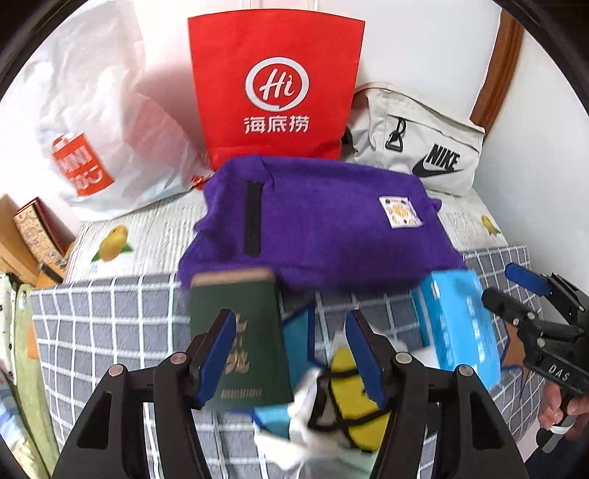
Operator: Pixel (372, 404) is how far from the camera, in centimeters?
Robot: Pixel (372, 404) sits about 15.7 cm away.
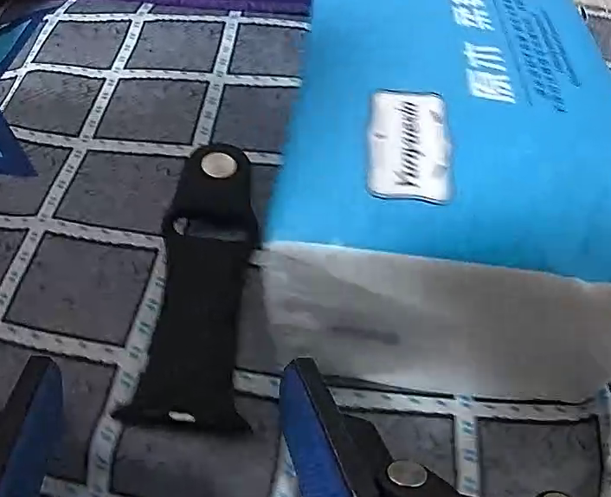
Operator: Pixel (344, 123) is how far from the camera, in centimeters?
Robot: Pixel (344, 123) sits about 10.2 cm away.
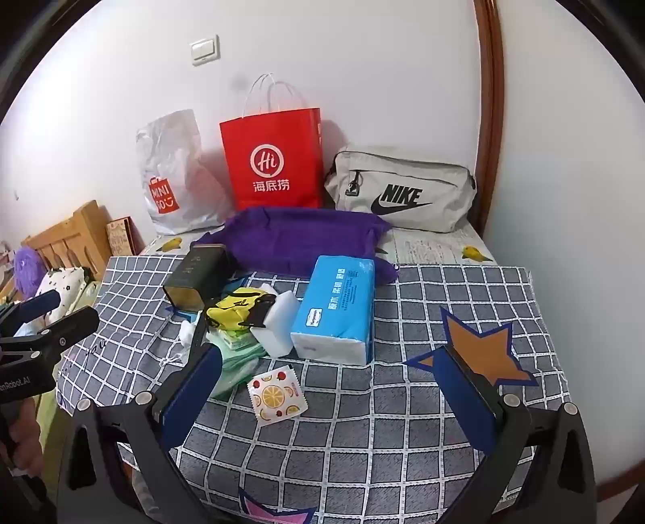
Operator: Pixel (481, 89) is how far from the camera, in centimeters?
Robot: Pixel (481, 89) sits about 46.6 cm away.
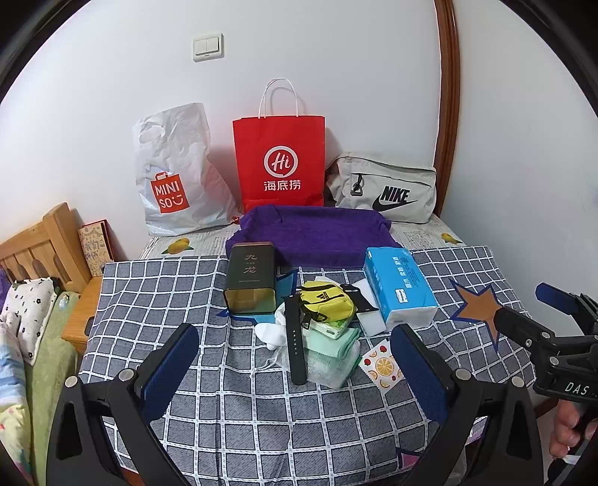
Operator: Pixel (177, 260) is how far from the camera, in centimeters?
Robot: Pixel (177, 260) sits about 44.4 cm away.
